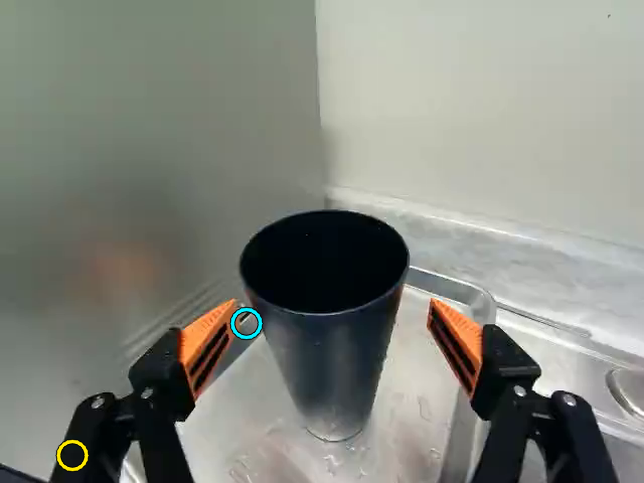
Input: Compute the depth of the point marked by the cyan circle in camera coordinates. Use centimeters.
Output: 26.9 centimetres
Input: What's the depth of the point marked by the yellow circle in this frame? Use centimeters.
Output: 8.0 centimetres
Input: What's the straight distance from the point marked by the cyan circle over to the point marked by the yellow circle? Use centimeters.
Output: 18.9 centimetres
